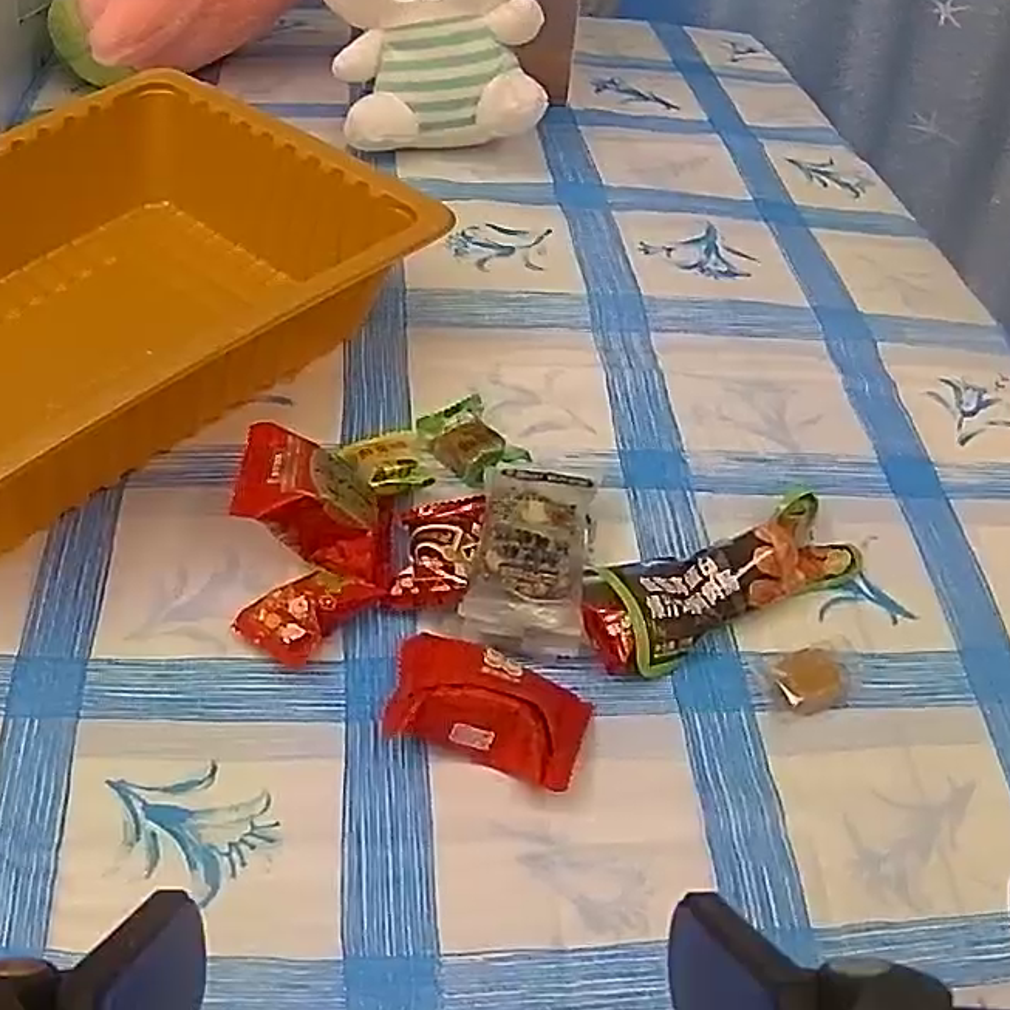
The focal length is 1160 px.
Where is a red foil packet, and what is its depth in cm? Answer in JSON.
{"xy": [470, 698], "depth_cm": 36.5}
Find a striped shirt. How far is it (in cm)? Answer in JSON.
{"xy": [436, 70], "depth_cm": 59.3}
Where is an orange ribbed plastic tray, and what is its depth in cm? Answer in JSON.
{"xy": [84, 286], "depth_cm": 53.0}
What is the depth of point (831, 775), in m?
0.384
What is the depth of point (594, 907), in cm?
34.8
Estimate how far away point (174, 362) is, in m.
0.402
